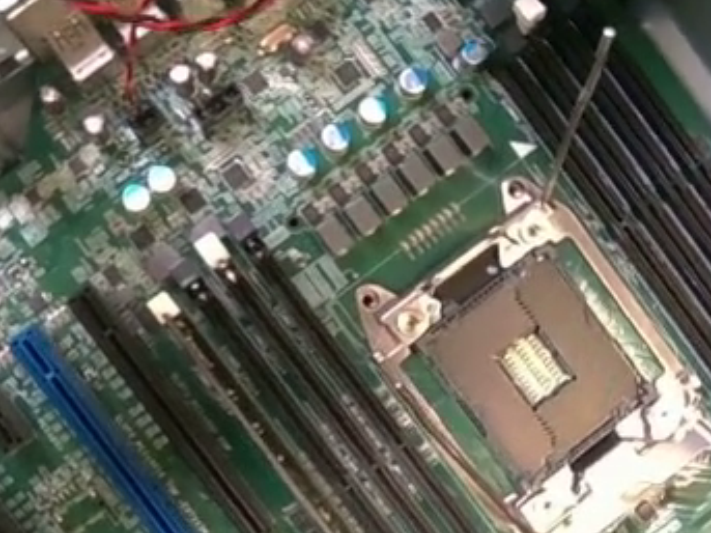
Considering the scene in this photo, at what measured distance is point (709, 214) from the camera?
26.1 cm

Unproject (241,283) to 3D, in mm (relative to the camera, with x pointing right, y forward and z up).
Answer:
(-33, 237, -5)

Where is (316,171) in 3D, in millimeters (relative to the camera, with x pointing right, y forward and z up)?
(-12, 249, 29)

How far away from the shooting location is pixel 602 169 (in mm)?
260

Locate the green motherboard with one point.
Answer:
(54, 324)

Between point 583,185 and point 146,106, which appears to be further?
point 583,185

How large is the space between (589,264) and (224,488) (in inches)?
5.09

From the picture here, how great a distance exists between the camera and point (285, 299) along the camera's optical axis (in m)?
0.239

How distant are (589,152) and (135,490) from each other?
0.170 meters

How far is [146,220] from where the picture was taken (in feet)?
0.793

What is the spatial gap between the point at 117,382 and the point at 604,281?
151 millimetres

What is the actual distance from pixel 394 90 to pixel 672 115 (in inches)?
3.38

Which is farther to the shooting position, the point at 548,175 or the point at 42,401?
the point at 548,175

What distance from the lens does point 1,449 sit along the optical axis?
0.729ft

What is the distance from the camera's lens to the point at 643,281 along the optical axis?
0.849 feet

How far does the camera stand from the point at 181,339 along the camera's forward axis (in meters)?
0.236

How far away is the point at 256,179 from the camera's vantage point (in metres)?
0.246
